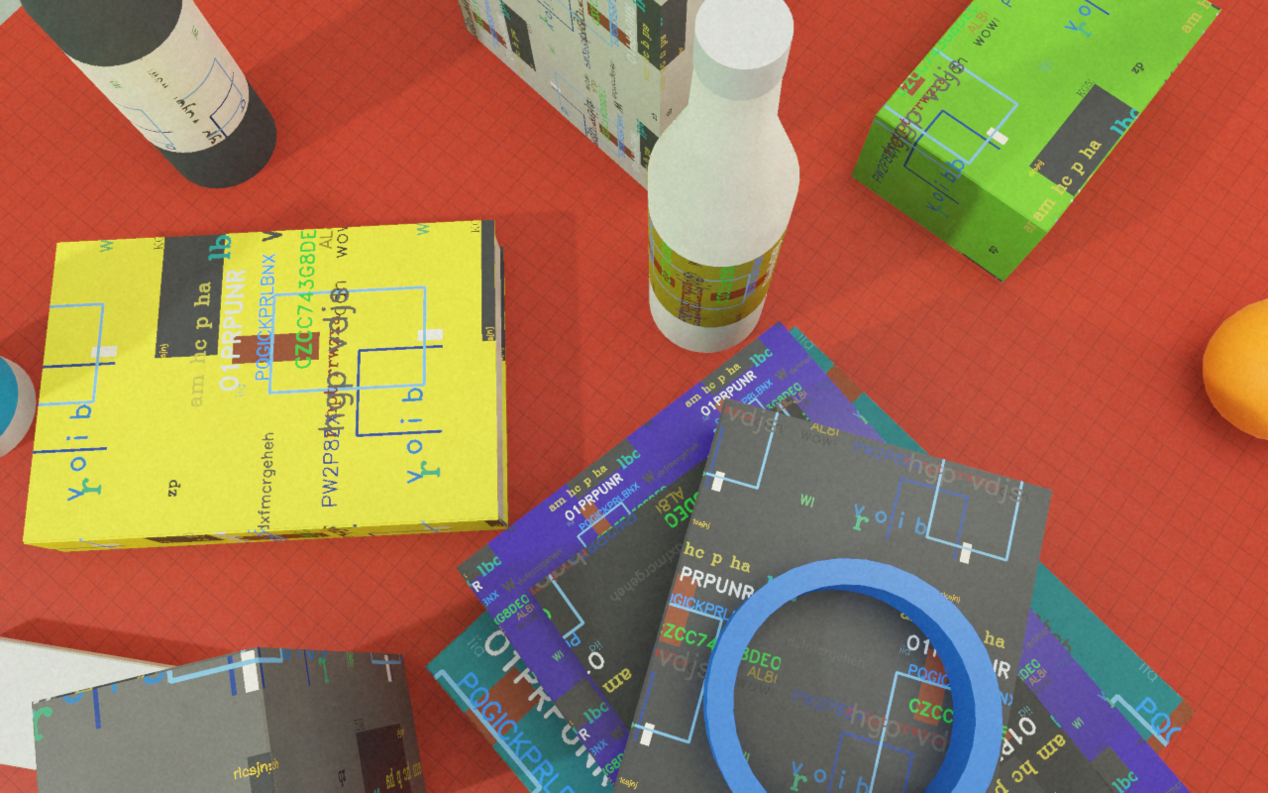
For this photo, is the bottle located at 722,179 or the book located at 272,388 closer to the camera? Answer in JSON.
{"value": "bottle"}
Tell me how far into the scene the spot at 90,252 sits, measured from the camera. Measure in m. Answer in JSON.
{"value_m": 0.501}
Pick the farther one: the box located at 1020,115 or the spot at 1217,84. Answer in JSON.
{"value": "spot at 1217,84"}
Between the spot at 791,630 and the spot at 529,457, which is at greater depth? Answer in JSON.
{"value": "spot at 529,457"}
